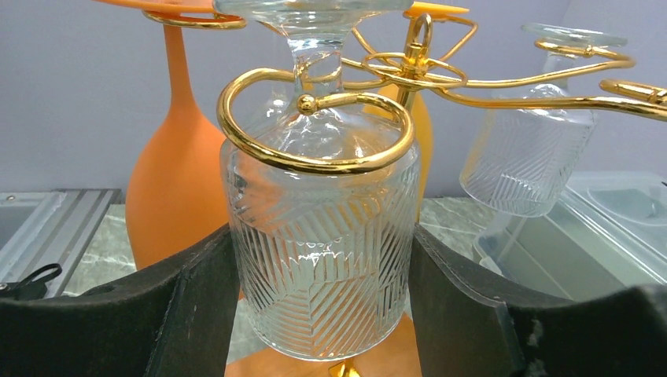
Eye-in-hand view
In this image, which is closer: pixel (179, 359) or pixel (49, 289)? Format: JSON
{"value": "pixel (179, 359)"}
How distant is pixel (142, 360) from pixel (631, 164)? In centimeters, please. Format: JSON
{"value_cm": 58.6}
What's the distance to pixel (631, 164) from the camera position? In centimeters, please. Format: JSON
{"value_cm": 45.6}
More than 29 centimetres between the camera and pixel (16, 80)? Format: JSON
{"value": true}
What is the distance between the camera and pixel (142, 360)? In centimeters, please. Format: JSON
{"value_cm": 7.0}
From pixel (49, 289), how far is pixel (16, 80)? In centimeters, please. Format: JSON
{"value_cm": 28.2}
